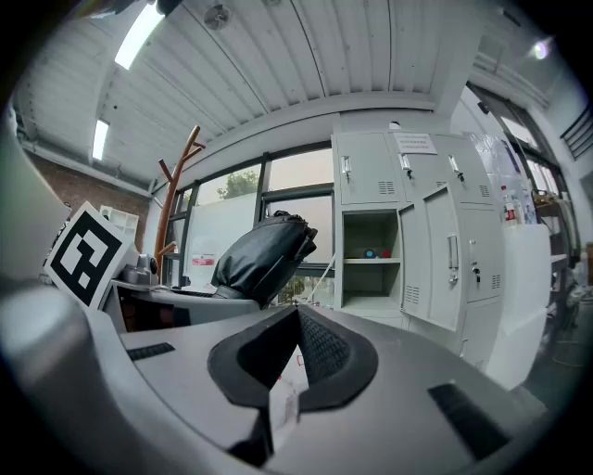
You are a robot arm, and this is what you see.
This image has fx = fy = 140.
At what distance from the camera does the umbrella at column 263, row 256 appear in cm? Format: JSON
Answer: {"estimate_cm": 14.6}
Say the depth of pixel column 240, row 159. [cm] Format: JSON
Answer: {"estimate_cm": 191.5}
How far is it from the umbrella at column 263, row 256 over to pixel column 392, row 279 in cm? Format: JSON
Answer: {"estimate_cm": 75.2}
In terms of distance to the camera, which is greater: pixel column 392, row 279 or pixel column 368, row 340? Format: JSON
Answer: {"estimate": "pixel column 392, row 279"}
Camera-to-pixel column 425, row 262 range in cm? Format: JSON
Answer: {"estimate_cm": 36.2}
